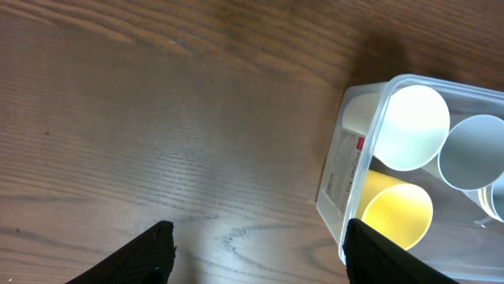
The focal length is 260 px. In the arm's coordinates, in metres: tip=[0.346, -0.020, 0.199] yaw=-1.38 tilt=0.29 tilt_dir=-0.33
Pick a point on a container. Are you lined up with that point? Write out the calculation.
Container: at (459, 248)
Going straight down, the gripper lands at: (225, 135)
Gap right in the image: about 0.350 m
Gap up in the image: about -0.178 m
Image right, in the arm's axes = (cos(yaw), sin(yaw)) = (cos(-1.38), sin(-1.38)) = (0.190, -0.982)
Image up, in the arm's axes = (-sin(yaw), cos(yaw)) = (0.982, 0.190)
Move = gap right * image right + gap up * image up = 0.350 * (0.190, -0.982) + (-0.178) * (0.982, 0.190) = (-0.108, -0.378) m
New position = tip + move = (0.346, -0.020) + (-0.108, -0.378) = (0.238, -0.398) m
Length of the move = sqrt((-0.108)^2 + (-0.378)^2) = 0.393 m
Lined up (within 0.02 m)? 0.393 >= 0.02, so no
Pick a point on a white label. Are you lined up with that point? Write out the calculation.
White label: at (350, 140)
Going straight down, the gripper lands at: (225, 135)
Gap right in the image: about 0.122 m
Gap up in the image: about 0.003 m
Image right, in the arm's axes = (cos(yaw), sin(yaw)) = (cos(-1.38), sin(-1.38)) = (0.190, -0.982)
Image up, in the arm's axes = (-sin(yaw), cos(yaw)) = (0.982, 0.190)
Move = gap right * image right + gap up * image up = 0.122 * (0.190, -0.982) + 0.003 * (0.982, 0.190) = (0.026, -0.119) m
New position = tip + move = (0.346, -0.020) + (0.026, -0.119) = (0.372, -0.139) m
Length of the move = sqrt(0.026^2 + (-0.119)^2) = 0.122 m
Lined up (within 0.02 m)? 0.122 >= 0.02, so no
